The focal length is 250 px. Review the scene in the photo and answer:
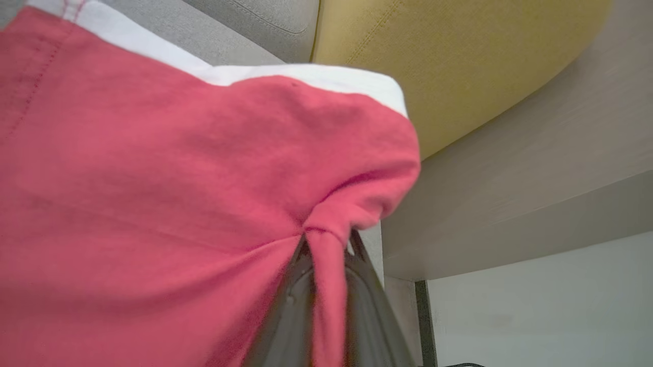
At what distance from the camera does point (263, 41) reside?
39.0 cm

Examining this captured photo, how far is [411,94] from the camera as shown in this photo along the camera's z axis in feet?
1.32

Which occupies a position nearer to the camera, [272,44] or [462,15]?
[462,15]

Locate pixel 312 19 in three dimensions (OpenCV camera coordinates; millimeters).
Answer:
(-28, -353, 474)

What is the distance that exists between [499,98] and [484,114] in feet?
0.11

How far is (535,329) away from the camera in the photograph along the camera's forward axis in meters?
0.53

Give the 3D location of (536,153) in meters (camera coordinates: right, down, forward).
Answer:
(0.336, -0.081, 0.395)

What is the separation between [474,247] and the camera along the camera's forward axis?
20.07 inches

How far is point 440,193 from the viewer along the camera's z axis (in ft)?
1.70

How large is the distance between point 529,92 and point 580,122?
0.280ft

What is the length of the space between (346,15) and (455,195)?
37.6 cm

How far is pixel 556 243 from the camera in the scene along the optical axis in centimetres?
47.3

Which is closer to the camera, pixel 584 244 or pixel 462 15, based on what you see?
pixel 462 15

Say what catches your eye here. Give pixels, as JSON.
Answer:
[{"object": "garment", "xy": [153, 193]}]

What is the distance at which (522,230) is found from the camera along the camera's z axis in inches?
17.06

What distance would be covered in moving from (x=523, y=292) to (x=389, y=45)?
23.73 inches

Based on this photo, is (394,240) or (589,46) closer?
(589,46)

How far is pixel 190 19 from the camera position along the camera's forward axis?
0.26 meters
